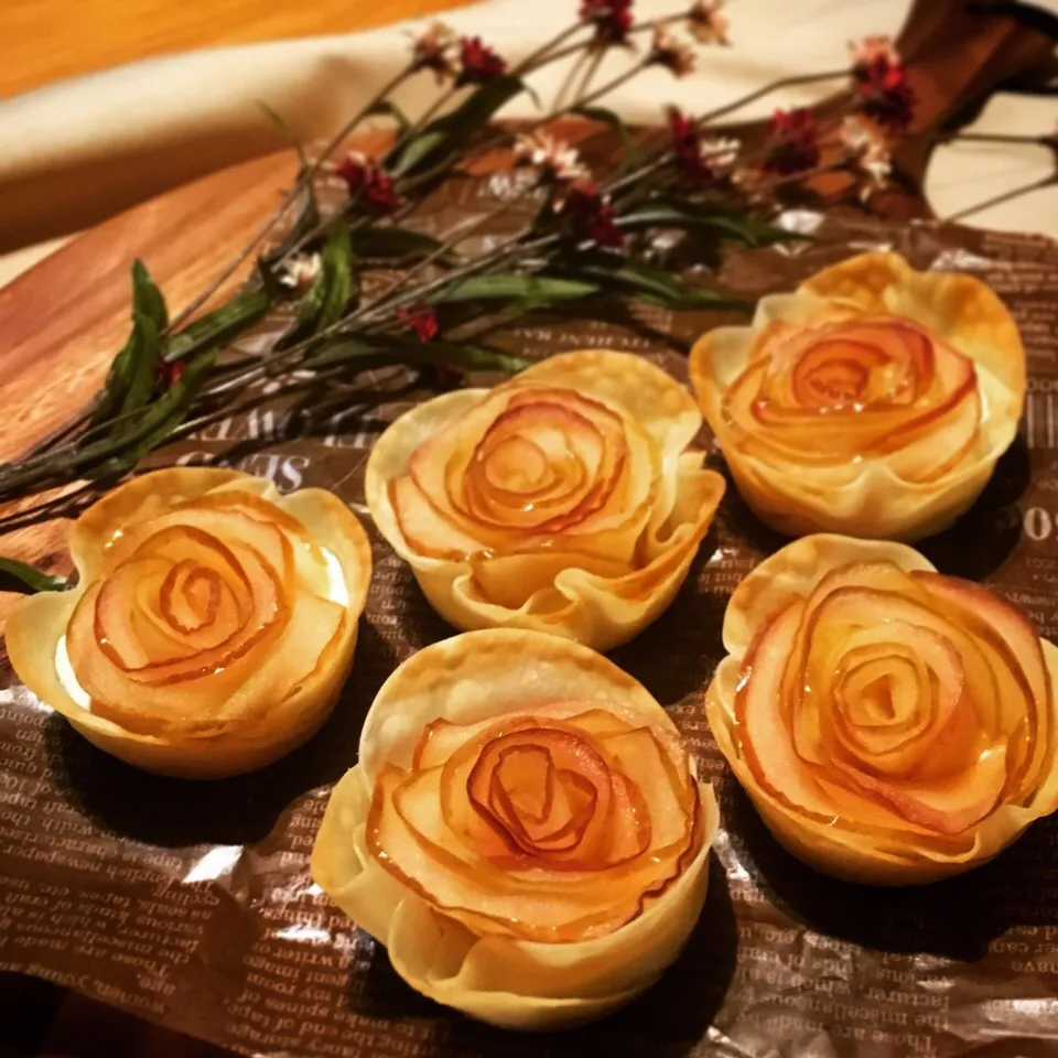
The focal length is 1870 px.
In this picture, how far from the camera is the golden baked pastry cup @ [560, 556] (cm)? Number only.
36.3
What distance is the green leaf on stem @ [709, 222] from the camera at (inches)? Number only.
17.3
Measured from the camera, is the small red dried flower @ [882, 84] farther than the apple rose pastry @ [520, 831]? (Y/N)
Y
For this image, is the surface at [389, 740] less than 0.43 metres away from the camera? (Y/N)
Y
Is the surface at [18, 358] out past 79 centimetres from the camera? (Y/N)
N
